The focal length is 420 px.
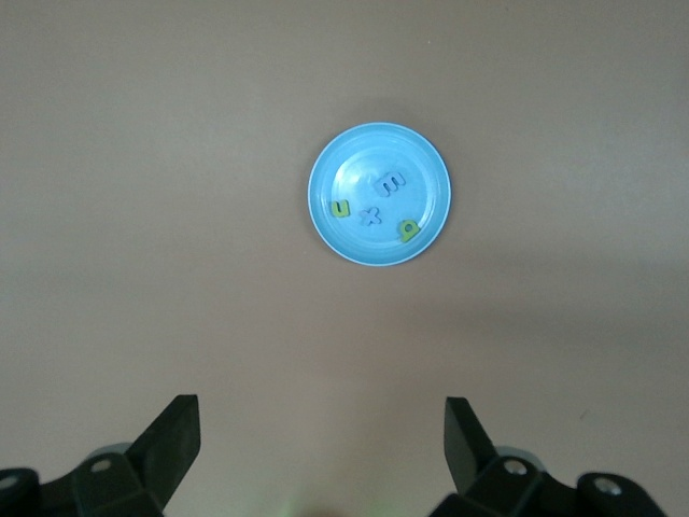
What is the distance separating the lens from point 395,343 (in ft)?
2.113

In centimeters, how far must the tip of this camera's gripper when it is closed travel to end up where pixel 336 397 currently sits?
52.5

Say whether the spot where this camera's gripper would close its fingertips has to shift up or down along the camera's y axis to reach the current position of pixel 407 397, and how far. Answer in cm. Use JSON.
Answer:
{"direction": "down", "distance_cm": 15.0}

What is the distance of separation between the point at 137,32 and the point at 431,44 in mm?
420

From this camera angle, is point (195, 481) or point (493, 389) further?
point (195, 481)

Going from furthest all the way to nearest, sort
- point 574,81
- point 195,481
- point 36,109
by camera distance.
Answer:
point 195,481
point 36,109
point 574,81

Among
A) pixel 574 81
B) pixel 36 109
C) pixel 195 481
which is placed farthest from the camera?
pixel 195 481

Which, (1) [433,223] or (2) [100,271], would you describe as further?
(2) [100,271]

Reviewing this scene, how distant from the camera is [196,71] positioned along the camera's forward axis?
1.963ft

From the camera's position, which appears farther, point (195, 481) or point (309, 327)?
point (195, 481)

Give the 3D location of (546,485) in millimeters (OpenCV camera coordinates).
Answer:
(49, 54, 101)

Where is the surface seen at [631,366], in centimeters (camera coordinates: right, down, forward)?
(42.8, 15.6, 62.5)

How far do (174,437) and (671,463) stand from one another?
80.1cm

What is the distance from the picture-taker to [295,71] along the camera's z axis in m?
0.589

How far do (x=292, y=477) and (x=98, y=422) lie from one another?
1.126ft

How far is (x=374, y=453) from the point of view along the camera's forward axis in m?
0.678

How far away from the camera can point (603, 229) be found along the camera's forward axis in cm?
59.5

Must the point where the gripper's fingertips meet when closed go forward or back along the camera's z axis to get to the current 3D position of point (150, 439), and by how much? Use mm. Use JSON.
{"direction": "back", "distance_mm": 47}

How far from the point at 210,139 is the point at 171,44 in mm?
142

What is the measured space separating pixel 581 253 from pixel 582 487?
58.5 centimetres

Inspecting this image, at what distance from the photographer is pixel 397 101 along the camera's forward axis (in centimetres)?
58.6

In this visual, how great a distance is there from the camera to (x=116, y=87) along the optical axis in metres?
0.610

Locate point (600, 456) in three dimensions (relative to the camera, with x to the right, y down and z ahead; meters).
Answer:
(0.397, 0.304, 0.651)

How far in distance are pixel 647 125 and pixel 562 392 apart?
403 mm

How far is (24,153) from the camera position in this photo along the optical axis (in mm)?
636

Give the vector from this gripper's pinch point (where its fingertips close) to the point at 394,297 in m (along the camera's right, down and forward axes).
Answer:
(0.081, -0.010, 0.468)

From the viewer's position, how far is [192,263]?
2.122 ft
